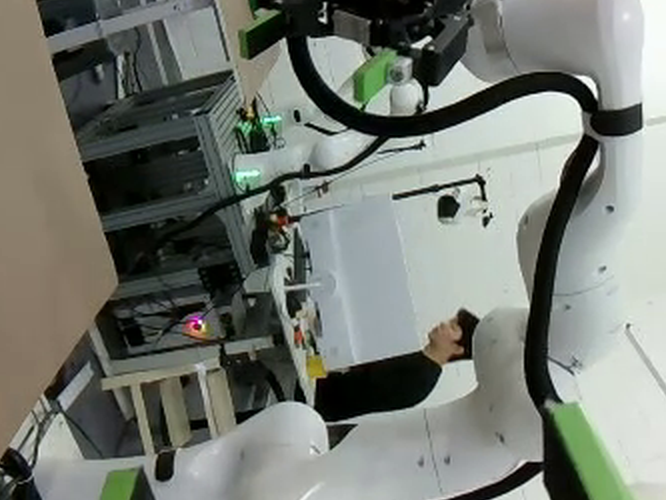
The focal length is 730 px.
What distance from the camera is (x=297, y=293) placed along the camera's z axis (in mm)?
2598

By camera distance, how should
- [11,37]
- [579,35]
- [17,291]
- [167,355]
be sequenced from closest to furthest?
[579,35] → [17,291] → [11,37] → [167,355]

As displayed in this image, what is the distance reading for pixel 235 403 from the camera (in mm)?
2827

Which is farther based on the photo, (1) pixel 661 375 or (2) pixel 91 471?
(1) pixel 661 375

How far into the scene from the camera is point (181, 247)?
2.56m

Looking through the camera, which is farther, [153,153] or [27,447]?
[153,153]

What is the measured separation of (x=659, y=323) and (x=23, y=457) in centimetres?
423.0

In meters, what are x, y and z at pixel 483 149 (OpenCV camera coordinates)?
(0.882, -0.592, 4.183)

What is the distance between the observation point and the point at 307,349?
8.268 ft

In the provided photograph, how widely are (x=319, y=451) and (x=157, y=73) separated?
11.424 ft

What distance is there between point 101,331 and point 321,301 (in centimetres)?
83.6

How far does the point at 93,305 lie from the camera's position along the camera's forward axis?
0.93 metres

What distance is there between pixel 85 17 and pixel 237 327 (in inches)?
48.40

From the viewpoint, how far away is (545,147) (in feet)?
13.55

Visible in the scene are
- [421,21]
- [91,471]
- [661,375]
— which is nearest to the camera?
[421,21]

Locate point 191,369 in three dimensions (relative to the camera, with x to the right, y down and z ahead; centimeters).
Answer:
(-49.2, 41.3, 246.7)

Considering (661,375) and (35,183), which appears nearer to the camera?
(35,183)

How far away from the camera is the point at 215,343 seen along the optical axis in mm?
2509

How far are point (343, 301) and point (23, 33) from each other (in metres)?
1.82

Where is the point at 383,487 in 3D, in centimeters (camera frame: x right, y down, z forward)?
(5.7, 26.8, 79.2)

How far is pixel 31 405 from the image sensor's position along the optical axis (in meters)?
0.72

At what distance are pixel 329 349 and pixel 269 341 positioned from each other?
0.25 metres

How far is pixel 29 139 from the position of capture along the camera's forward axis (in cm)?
81.7
